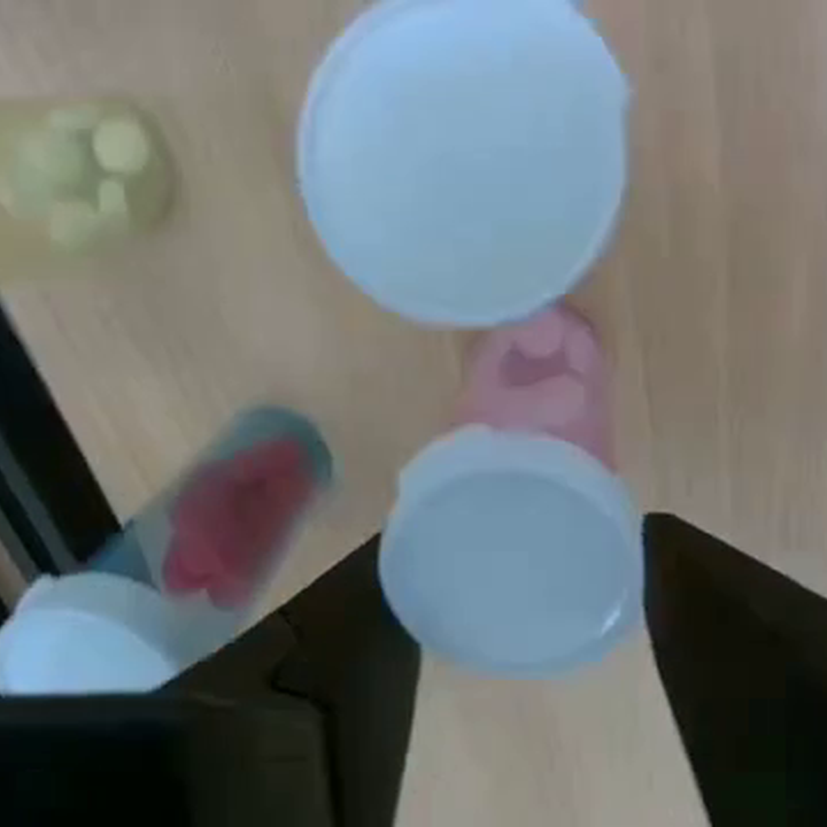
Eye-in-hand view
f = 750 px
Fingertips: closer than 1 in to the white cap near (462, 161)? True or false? False.
